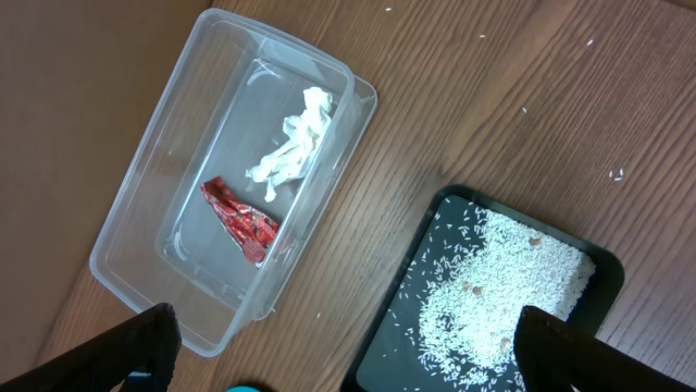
how far left or right do the fingers have to go to be in line with the black tray at (605, 283)
25.3 cm right
What forward distance along the gripper's pointing direction separates the fingertips from the black tray at (605, 283)?
About 20.4 cm
